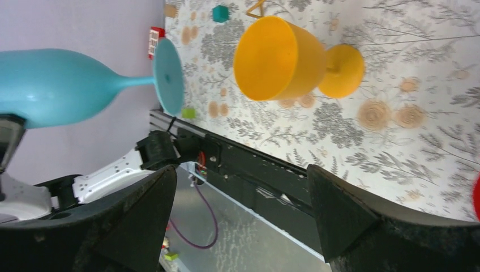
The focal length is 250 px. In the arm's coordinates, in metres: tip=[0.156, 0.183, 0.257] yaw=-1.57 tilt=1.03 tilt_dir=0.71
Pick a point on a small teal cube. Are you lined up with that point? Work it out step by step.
Small teal cube: pixel (219, 16)
Where the gripper would land if lowered straight down: (385, 130)
Offset right in the image ≈ -0.315 m
Offset up in the image ≈ 0.205 m
Image right, in the arm's axes = (cos(yaw), sin(yaw)) = (cos(-1.57), sin(-1.57)) = (0.001, -1.000)
Image up, in the arm's axes = (-sin(yaw), cos(yaw)) = (1.000, 0.001)
Move = offset right × image right + offset up × image up = -0.315 × (0.001, -1.000) + 0.205 × (1.000, 0.001) = (0.205, 0.315) m
Target = tip + move = (0.156, 0.183) + (0.205, 0.315) = (0.361, 0.498) m
Length of the move = √(0.205² + 0.315²) = 0.376 m
Lined up (within 0.02 m)? 0.376 ≥ 0.02, so no
